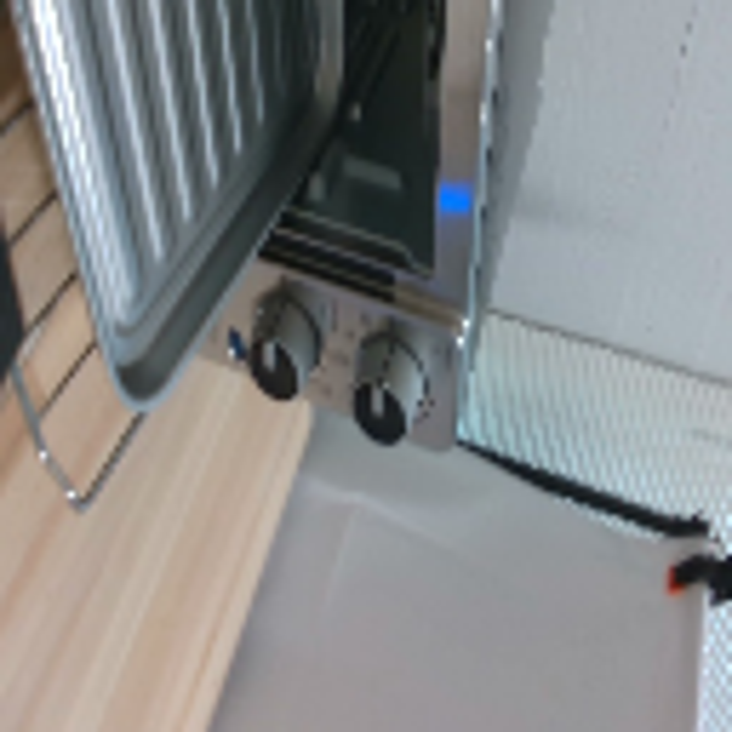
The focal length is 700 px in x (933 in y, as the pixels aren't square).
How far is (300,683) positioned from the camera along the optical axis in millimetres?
778

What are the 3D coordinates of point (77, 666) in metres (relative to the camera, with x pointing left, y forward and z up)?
(0.188, 0.462, -0.147)

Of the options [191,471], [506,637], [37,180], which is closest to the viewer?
[37,180]

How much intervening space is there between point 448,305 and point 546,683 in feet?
1.861

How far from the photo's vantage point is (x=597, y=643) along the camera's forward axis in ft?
2.775

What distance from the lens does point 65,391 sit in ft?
1.308

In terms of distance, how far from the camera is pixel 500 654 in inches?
32.39

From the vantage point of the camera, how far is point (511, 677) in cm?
80.9

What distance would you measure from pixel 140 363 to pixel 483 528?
687mm

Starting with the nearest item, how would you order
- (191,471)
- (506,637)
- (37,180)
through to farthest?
(37,180) < (191,471) < (506,637)

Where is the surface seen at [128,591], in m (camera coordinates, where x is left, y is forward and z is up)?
(0.171, 0.511, -0.122)

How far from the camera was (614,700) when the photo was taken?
810 millimetres

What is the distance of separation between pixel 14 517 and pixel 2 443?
0.116ft

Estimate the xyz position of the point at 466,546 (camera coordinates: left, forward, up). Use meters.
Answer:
(-0.126, 0.899, -0.174)

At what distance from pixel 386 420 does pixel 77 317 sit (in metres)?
0.180

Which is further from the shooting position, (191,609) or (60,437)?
(191,609)

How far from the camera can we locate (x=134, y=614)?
524 millimetres

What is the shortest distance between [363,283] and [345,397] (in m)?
0.058

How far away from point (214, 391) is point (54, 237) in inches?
9.26

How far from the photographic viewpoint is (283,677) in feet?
2.556

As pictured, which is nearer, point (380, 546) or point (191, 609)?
point (191, 609)

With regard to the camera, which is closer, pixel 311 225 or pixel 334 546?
pixel 311 225

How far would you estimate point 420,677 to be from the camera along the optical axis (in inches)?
31.35
